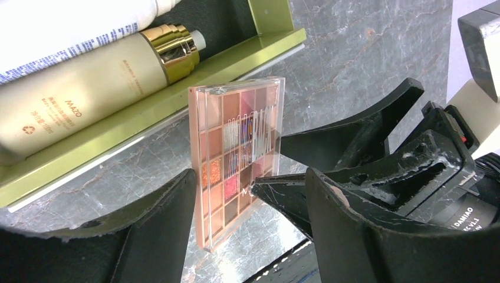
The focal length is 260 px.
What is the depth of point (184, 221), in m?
0.12
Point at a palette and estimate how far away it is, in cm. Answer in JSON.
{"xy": [234, 108], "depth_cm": 16.3}
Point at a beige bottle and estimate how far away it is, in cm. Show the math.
Position in the image: (63, 97)
Edges: (79, 56), (108, 114)
Span in the image = √((108 − 79)² + (114 − 56)²) = 65 px
True span ≈ 3.9 cm
Depth = focal length × true span / span in the image = 260 × 3.9 / 65 = 15.6 cm
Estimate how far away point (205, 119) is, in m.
0.14
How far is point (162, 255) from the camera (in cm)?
9.1
